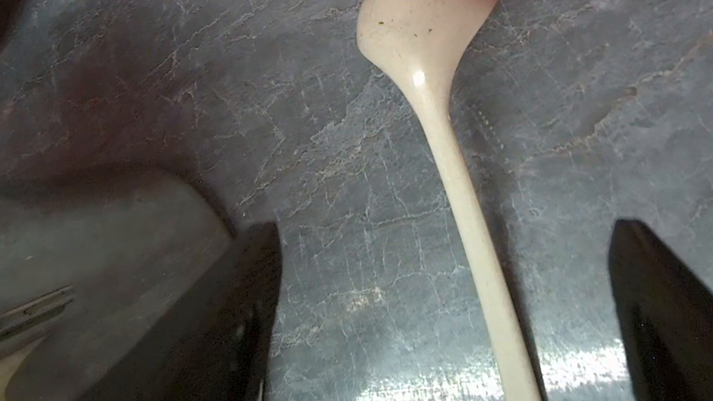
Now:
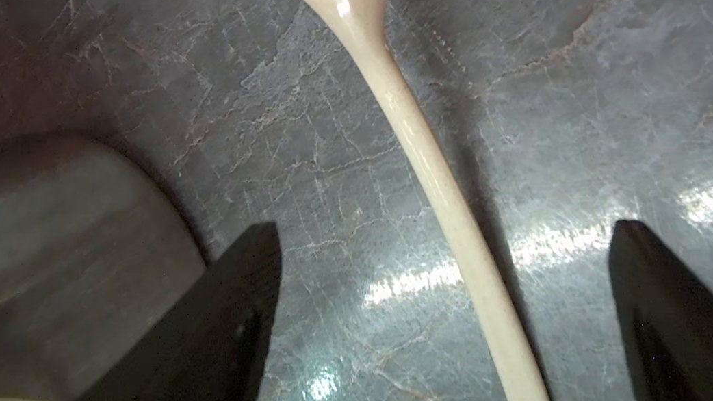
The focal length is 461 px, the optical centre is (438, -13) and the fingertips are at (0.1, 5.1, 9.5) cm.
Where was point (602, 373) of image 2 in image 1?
out of view
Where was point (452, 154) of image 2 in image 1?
[488, 218]
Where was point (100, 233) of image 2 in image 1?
[160, 262]
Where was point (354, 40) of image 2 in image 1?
[425, 109]
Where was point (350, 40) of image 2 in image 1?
[422, 109]
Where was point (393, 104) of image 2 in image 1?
[448, 165]
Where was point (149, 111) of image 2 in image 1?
[226, 155]
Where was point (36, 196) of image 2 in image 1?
[108, 220]
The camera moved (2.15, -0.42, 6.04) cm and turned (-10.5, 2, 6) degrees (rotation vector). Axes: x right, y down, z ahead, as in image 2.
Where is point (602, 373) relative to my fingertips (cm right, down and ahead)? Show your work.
Match in image 1: out of view, so can't triangulate
Depth by eye ~ 20.3 cm
Right of the camera ~ 7.2 cm
Down from the camera ~ 15.9 cm
Offset = (right, down, depth) - fingertips = (7.2, 15.9, 20.3) - (0.1, 5.1, 9.5) = (7.1, 10.8, 10.8) cm
Between the fingers? no
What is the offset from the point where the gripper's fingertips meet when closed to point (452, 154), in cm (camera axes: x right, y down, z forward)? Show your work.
Match in image 1: (488, 218)
Lens distortion: small, but non-square pixels can throw off triangulation
Depth by eye ~ 22.2 cm
Right of the camera ~ 0.7 cm
Down from the camera ~ 7.5 cm
Offset = (right, down, depth) - fingertips = (0.7, 7.5, 22.2) - (0.1, 5.1, 9.5) = (0.6, 2.4, 12.7) cm
Between the fingers? no
